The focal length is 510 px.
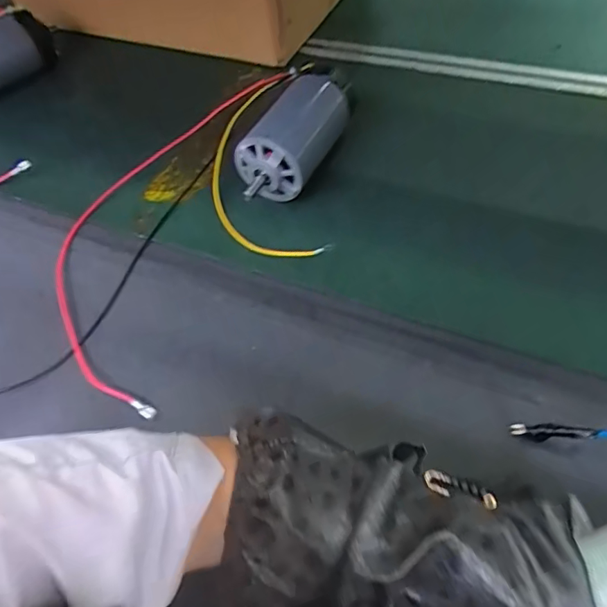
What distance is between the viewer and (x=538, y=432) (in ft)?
1.22

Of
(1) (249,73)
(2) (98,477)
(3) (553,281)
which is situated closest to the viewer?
(2) (98,477)

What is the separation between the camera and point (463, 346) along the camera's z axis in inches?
17.04

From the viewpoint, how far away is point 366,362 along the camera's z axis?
0.44 metres

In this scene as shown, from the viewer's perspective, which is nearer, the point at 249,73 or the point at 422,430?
the point at 422,430

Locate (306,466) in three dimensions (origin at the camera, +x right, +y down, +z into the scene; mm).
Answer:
(2, 97, 301)

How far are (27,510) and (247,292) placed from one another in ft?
1.01

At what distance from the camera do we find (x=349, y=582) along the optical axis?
26.8cm

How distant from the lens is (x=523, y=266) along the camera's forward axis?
47.8 centimetres

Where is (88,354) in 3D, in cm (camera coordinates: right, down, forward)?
(-20.2, 4.8, 47.6)

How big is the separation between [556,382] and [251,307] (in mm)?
271

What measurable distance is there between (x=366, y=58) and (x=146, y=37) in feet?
1.12

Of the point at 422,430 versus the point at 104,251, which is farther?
the point at 104,251

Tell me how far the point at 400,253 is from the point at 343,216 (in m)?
0.15

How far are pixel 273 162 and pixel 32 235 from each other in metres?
0.29

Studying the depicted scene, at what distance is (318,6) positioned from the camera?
0.79m

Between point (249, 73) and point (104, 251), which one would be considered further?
point (249, 73)

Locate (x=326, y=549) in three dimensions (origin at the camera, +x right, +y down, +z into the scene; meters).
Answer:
(0.012, 0.132, 0.272)

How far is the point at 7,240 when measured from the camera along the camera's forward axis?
1.921 ft

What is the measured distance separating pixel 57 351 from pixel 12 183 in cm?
28.3

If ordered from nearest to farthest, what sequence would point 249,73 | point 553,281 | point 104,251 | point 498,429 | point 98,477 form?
point 98,477 → point 498,429 → point 553,281 → point 104,251 → point 249,73

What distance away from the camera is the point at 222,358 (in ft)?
1.50

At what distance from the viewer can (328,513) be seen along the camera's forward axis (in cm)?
28.3
